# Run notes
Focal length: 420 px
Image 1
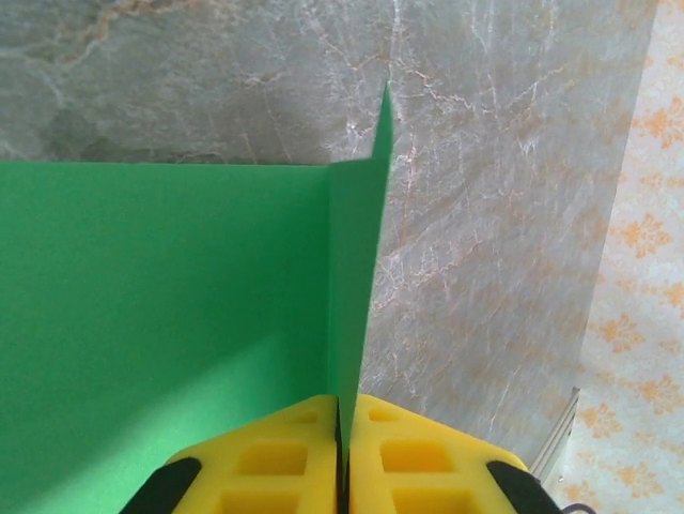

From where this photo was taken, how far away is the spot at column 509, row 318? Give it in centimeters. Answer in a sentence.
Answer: The spot at column 509, row 318 lies at roughly 28.1 centimetres from the camera.
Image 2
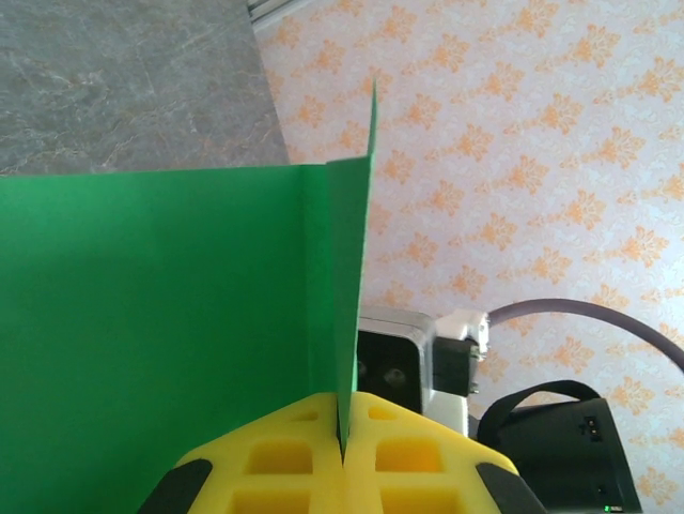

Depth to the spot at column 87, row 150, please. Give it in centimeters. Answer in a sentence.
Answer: Relative to the camera, the spot at column 87, row 150 sits at a depth of 35.9 centimetres.
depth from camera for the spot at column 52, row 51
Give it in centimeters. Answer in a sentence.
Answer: The distance between the lens and the spot at column 52, row 51 is 35.1 centimetres.
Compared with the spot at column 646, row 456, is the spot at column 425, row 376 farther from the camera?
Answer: no
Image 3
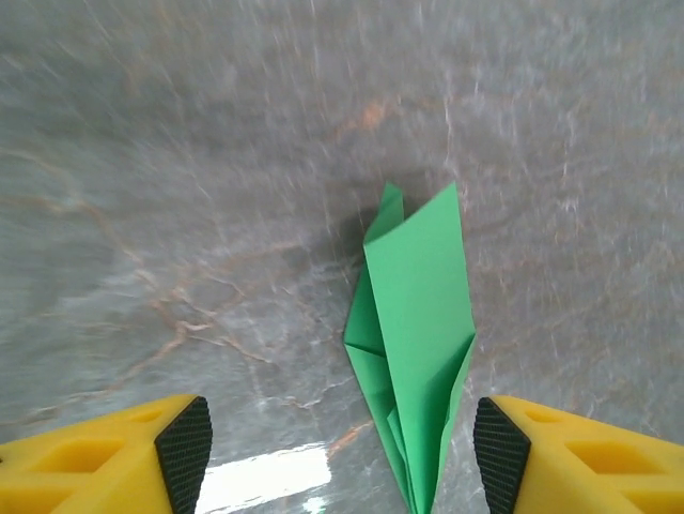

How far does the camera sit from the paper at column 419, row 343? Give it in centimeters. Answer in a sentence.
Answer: From the viewpoint of this photo, the paper at column 419, row 343 is 22.3 centimetres away.
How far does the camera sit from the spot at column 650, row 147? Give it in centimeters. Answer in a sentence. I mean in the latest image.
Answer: The image puts the spot at column 650, row 147 at a depth of 42.9 centimetres.
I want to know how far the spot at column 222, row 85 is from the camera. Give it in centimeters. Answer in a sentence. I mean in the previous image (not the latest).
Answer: Seen from the camera, the spot at column 222, row 85 lies at a depth of 57.0 centimetres.
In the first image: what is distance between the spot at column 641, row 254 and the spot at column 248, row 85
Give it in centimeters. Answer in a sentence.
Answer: The real-world distance between the spot at column 641, row 254 and the spot at column 248, row 85 is approximately 63.1 centimetres.
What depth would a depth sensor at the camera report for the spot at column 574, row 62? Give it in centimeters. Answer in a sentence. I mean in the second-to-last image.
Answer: The estimated depth of the spot at column 574, row 62 from the camera is 57.9 centimetres.
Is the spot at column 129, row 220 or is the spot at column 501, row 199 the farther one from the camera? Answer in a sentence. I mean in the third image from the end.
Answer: Comparing the spot at column 501, row 199 and the spot at column 129, row 220, the more distant object is the spot at column 501, row 199.
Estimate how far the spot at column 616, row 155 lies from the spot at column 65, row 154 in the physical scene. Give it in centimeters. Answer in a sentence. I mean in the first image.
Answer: Taking depth into account, the spot at column 65, row 154 and the spot at column 616, row 155 are 53.8 centimetres apart.
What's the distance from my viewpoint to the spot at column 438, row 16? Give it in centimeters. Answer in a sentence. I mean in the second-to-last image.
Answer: The z-distance from the camera to the spot at column 438, row 16 is 64.0 centimetres.
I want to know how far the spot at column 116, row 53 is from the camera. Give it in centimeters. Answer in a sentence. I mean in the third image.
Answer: As far as I can tell, the spot at column 116, row 53 is 17.1 centimetres from the camera.
